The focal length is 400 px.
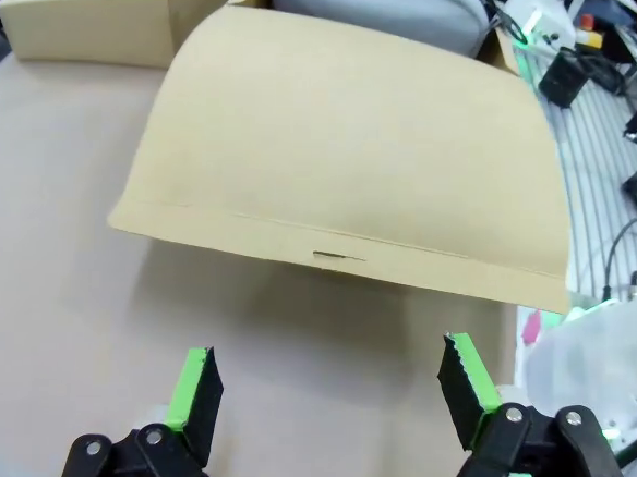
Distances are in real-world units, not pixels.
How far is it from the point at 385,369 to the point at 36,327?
0.24 metres

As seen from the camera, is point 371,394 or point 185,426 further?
point 371,394

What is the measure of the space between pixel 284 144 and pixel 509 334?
8.12 inches

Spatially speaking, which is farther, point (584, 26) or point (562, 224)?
point (584, 26)

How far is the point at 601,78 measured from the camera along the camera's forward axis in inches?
29.14

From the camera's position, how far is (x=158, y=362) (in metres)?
0.22

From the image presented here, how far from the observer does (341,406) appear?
0.23 m

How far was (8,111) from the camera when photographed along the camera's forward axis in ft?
1.02

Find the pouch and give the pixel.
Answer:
(376, 5)

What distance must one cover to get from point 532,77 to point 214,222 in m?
0.77

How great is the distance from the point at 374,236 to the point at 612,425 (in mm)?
320

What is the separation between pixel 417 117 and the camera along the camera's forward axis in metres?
0.22

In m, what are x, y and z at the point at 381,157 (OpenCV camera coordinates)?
(0.034, -0.044, 0.207)

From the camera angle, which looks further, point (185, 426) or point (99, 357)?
point (99, 357)

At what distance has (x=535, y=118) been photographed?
0.23 metres

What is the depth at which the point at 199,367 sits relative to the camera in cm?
11.7

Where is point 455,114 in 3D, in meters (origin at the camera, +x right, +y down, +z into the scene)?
(0.085, -0.077, 0.228)

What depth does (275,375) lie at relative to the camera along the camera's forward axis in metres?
0.23
